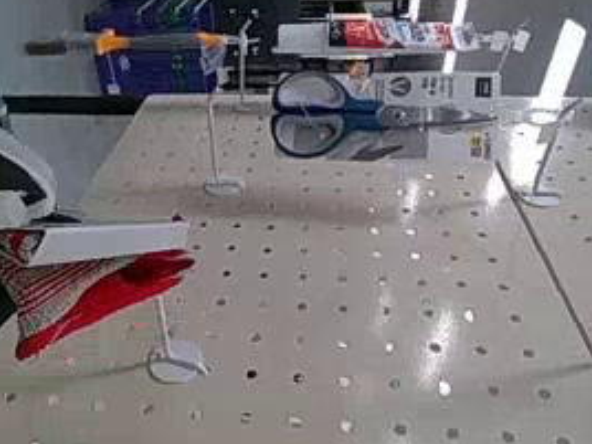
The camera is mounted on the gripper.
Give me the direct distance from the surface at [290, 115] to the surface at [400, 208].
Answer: 127 millimetres
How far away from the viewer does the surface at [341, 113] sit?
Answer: 384 millimetres
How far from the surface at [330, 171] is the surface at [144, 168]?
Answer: 186 millimetres
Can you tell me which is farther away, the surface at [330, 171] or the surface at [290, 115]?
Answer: the surface at [330, 171]
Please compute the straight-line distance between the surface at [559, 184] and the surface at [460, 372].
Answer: 248 millimetres
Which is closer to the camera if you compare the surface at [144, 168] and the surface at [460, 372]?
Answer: the surface at [460, 372]
